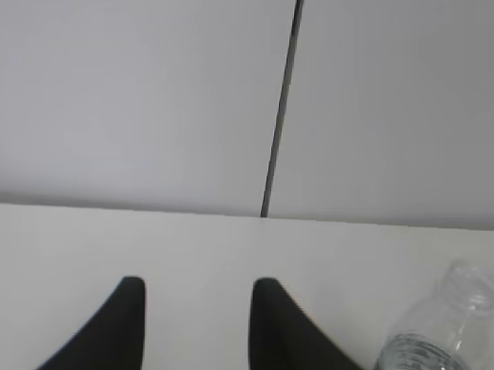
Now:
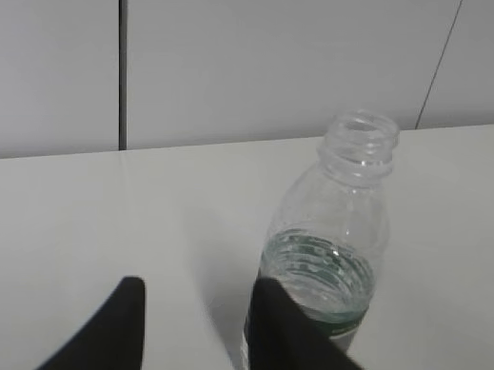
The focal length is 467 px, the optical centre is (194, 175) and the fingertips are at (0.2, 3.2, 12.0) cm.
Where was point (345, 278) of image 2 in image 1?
out of view
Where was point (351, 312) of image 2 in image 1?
out of view
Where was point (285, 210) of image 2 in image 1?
[405, 319]
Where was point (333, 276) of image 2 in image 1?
out of view
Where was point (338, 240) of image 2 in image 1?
[449, 350]
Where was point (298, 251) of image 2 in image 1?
[412, 352]
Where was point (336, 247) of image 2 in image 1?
[446, 356]
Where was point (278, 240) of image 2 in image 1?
[396, 340]
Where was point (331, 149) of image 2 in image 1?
[448, 291]
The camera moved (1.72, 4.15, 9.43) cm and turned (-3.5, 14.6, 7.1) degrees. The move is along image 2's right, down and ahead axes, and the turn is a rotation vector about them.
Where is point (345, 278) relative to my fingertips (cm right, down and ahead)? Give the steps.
Match in image 1: out of view, so can't triangulate
Estimated depth ≈ 22.6 cm
Right of the camera = (x − centre x) × depth ÷ focal length = (345 − 194) × 22.6 ÷ 467 = 7.3 cm
Down from the camera = (y − centre y) × depth ÷ focal length = (278 − 175) × 22.6 ÷ 467 = 5.0 cm
From the fingertips = (right, down, depth) − fingertips = (7.3, 5.0, 22.6) − (0.2, 3.2, 12.0) = (7.1, 1.8, 10.6) cm
Would closing now pinch that exact spot? no
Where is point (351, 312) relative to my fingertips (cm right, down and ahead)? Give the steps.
Match in image 1: out of view, so can't triangulate
Estimated depth ≈ 22.8 cm
Right of the camera = (x − centre x) × depth ÷ focal length = (351 − 194) × 22.8 ÷ 467 = 7.7 cm
Down from the camera = (y − centre y) × depth ÷ focal length = (312 − 175) × 22.8 ÷ 467 = 6.7 cm
From the fingertips = (right, down, depth) − fingertips = (7.7, 6.7, 22.8) − (0.2, 3.2, 12.0) = (7.5, 3.5, 10.8) cm
Would closing now pinch that exact spot? no
